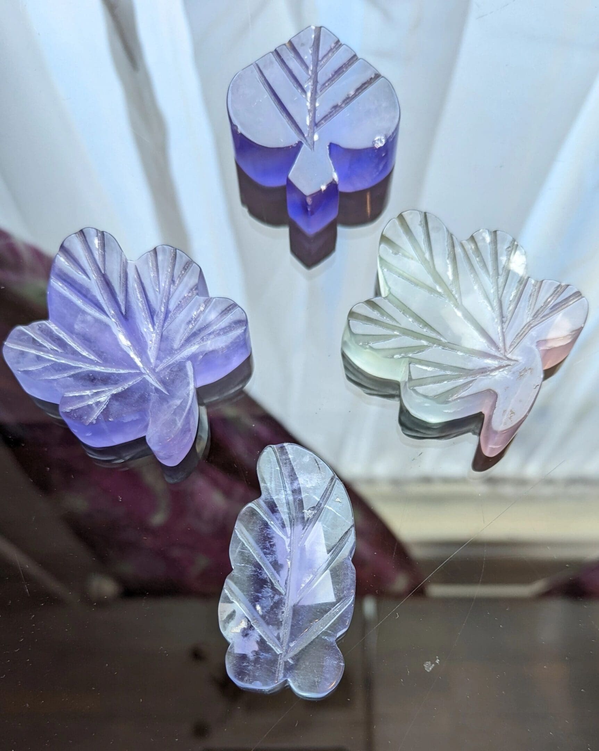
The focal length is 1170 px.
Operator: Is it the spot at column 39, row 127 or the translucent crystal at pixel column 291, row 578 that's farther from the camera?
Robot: the spot at column 39, row 127
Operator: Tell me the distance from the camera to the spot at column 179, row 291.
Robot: 161 millimetres
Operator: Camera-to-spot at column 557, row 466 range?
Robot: 160 millimetres
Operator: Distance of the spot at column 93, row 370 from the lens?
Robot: 157 millimetres
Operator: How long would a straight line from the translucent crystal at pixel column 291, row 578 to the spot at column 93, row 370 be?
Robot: 39 millimetres
